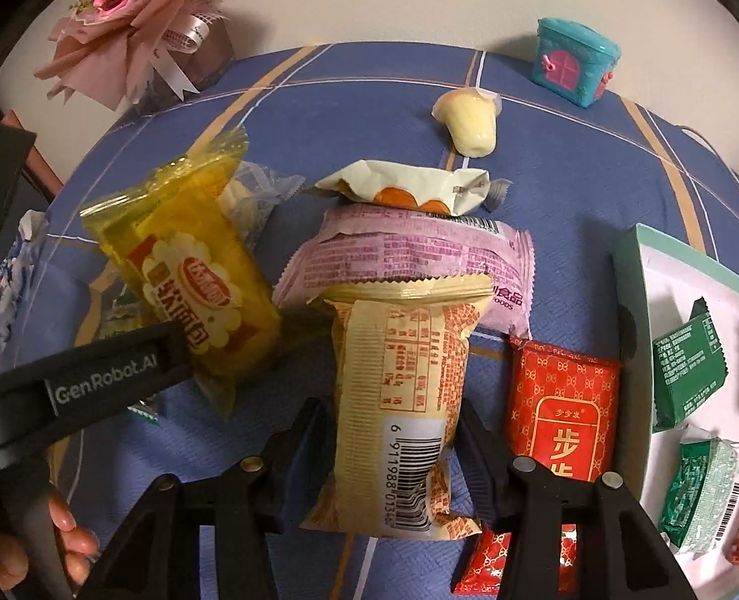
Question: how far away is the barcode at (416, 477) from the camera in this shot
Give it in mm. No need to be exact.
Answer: The camera is separated from the barcode at (416, 477) by 81mm.

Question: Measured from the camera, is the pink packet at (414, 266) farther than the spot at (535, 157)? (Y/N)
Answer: N.

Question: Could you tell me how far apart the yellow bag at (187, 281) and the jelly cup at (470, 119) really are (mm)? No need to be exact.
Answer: The distance of the yellow bag at (187, 281) from the jelly cup at (470, 119) is about 178mm.

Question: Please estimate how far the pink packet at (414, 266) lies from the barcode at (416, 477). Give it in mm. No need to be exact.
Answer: The distance from the pink packet at (414, 266) to the barcode at (416, 477) is 70mm.

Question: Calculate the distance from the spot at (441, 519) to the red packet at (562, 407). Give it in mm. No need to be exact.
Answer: A string stretched from the spot at (441, 519) to the red packet at (562, 407) would measure 66mm.

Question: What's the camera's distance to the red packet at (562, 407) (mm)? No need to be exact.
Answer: Measured from the camera, the red packet at (562, 407) is 103mm away.

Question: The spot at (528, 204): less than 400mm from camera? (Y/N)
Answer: Y.

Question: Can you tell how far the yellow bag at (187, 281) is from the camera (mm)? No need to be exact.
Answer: In this image, the depth of the yellow bag at (187, 281) is roughly 88mm.

